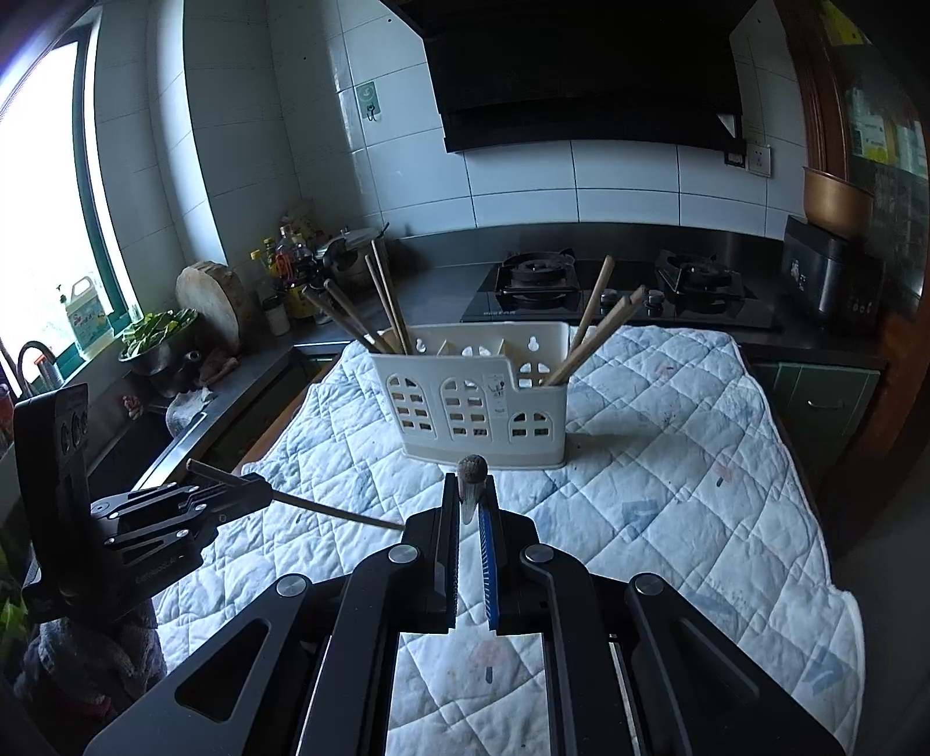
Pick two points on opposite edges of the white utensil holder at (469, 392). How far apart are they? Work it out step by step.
Actual size ≈ 18.1 cm
Opposite edges: (386, 395), (565, 395)
Size in the image = 565 - 386 = 179 px
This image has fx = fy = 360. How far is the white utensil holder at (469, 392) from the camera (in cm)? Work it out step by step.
Distance from the camera = focal length × actual size / size in the image = 360 × 18.1 / 179 = 36.4 cm
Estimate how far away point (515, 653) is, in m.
0.222
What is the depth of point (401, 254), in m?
1.148
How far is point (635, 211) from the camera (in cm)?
88.6
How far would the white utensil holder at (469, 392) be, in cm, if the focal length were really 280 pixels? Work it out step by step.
Distance from the camera = focal length × actual size / size in the image = 280 × 18.1 / 179 = 28.3 cm
